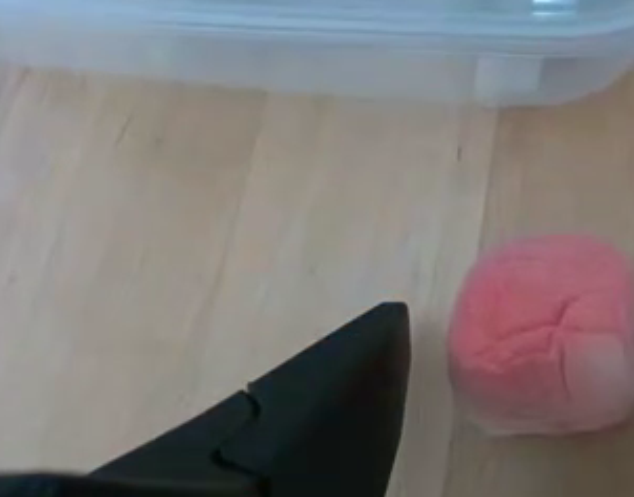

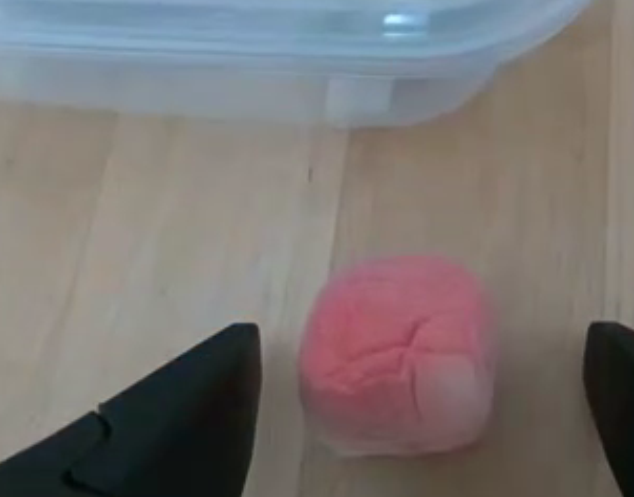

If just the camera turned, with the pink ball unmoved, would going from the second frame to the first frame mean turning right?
no
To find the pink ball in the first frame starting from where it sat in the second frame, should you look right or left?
right
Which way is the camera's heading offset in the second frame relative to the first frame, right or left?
right
